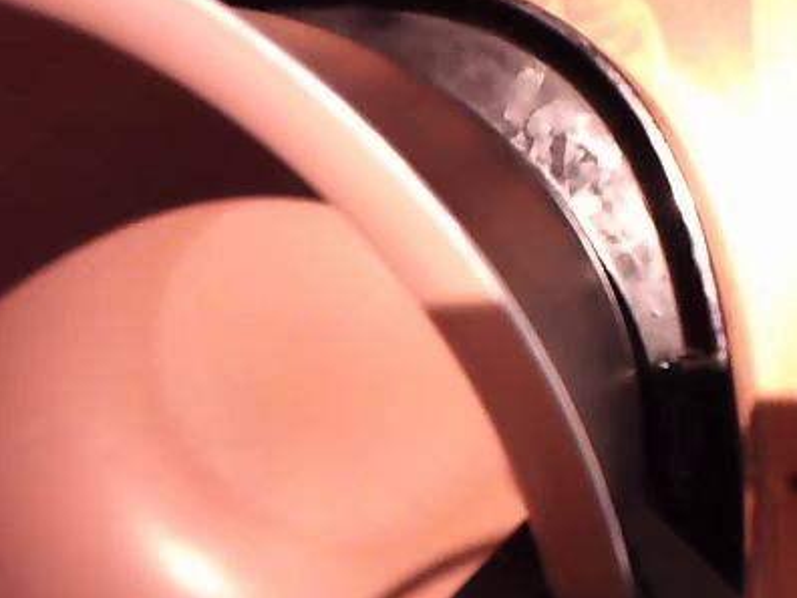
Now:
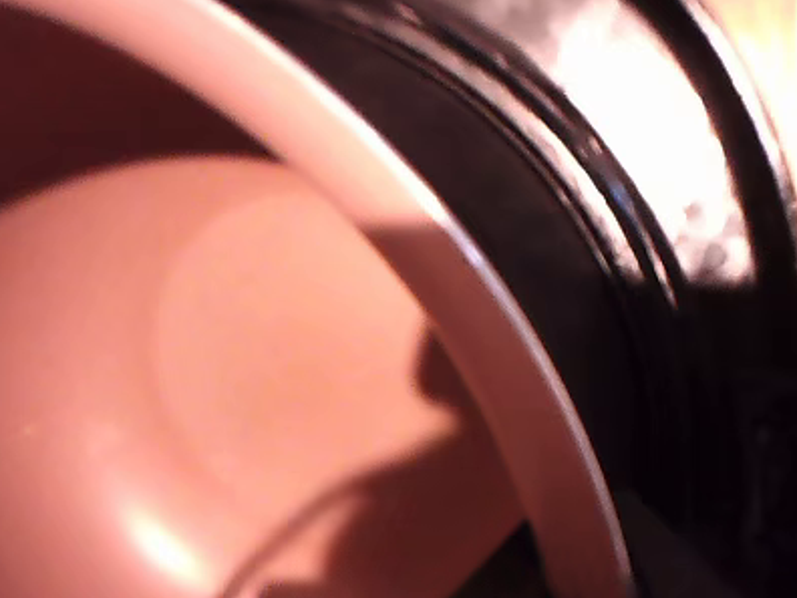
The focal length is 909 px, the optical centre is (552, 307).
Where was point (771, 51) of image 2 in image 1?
[734, 101]
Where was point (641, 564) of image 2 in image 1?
on the gripper
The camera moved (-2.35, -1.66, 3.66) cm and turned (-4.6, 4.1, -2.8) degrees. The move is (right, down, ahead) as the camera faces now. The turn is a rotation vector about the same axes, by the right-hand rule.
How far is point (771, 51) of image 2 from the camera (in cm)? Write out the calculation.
Same point in image 1: (734, 101)
Lens distortion: small
With the camera's turn undone = (734, 101) rotated by (4.6, -4.1, 2.8) degrees = (682, 33)
Shift in x = 682 - 771 = -89 px
Pixels from centre = 682 - 552 = 130 px
Depth = (focal length * move right - pixels from centre * move ahead) / shift = (909 * (-2.35) - 130 * 3.66) / (-89) = (-2136.15 - 475.8) / (-89) = -2611.95 / (-89) = 29.3 cm
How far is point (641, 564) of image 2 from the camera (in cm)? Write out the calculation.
Same point in image 1: it moves with the camera, so can't triangulate
Depth: about 10.5 cm
